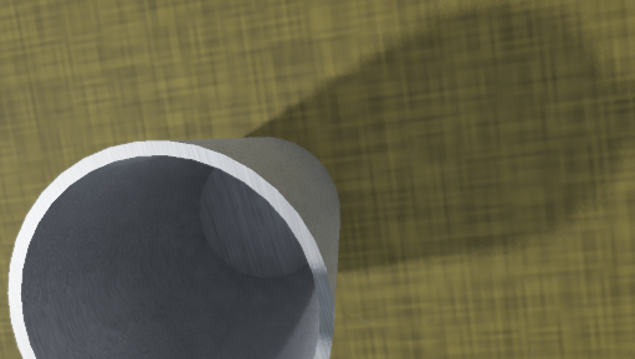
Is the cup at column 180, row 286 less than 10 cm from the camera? no
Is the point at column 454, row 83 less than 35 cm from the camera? yes
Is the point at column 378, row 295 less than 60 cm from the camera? yes
